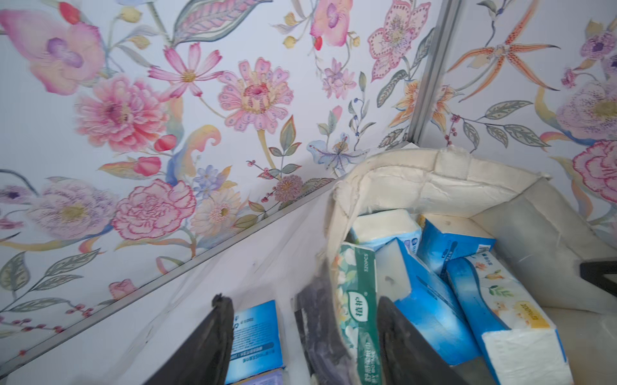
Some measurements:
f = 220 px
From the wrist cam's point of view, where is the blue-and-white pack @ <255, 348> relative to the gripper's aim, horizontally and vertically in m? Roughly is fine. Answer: Roughly 0.08 meters to the left and 0.28 meters down.
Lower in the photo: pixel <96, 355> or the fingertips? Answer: Pixel <96, 355> is lower in the photo.
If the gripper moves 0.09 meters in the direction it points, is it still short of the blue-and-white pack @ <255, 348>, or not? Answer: yes
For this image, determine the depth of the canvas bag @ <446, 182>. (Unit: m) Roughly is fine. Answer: It's about 0.28 meters away.
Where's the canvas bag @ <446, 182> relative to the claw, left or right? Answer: Right, judging by the image.
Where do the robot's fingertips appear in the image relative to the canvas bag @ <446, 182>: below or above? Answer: In the image, the robot's fingertips are below the canvas bag @ <446, 182>.
